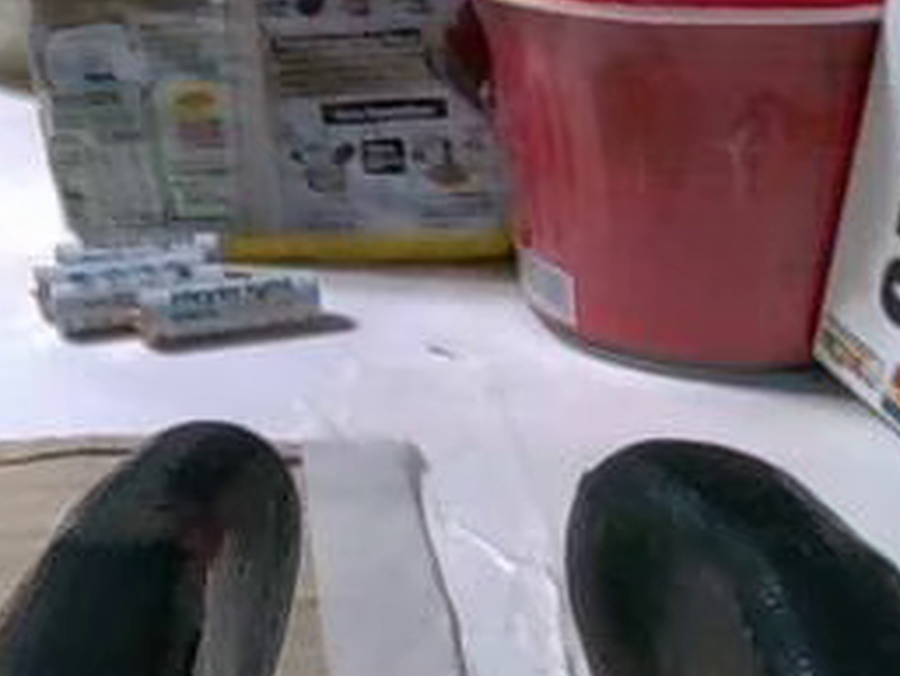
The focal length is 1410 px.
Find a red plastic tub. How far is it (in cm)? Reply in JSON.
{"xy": [677, 82], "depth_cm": 29.8}
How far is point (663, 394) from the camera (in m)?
0.327
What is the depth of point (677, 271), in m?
0.320
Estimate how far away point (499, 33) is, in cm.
33.4
